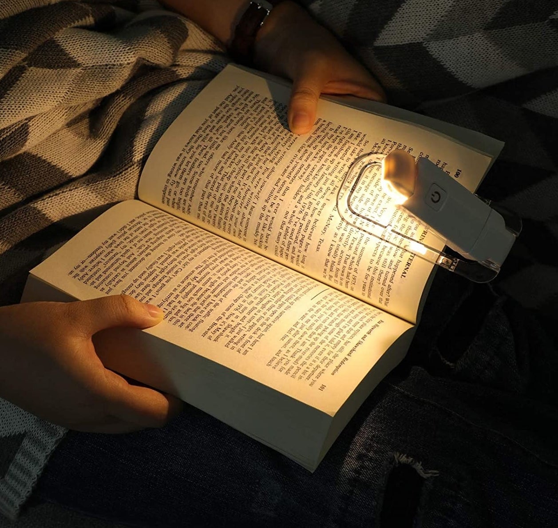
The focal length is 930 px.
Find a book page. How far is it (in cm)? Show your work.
Location: (229, 304)
Edges: (73, 239), (385, 371)
Span in the image = √((385 − 73)² + (371 − 239)²) = 339 px
True span ≈ 16.8 cm
Distance = focal length × true span ÷ span in the image = 930 × 16.8 ÷ 339 = 46.1 cm
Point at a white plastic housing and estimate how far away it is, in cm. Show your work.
Location: (449, 208)
Edges: (385, 158), (506, 255)
Span in the image = √((506 − 385)² + (255 − 158)²) = 155 px
True span ≈ 7.1 cm
Distance = focal length × true span ÷ span in the image = 930 × 7.1 ÷ 155 = 42.6 cm
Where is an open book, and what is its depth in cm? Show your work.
Location: (260, 263)
Edges: (139, 380), (417, 115)
Span in the image = √((417 − 139)² + (380 − 115)²) = 384 px
True span ≈ 19.5 cm
Distance = focal length × true span ÷ span in the image = 930 × 19.5 ÷ 384 = 47.2 cm
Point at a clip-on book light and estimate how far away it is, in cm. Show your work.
Location: (427, 213)
Edges: (345, 176), (508, 252)
Span in the image = √((508 − 345)² + (252 − 176)²) = 180 px
True span ≈ 8.4 cm
Distance = focal length × true span ÷ span in the image = 930 × 8.4 ÷ 180 = 43.4 cm
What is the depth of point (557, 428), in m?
0.469
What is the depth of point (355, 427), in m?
0.460
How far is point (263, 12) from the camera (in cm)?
54.2
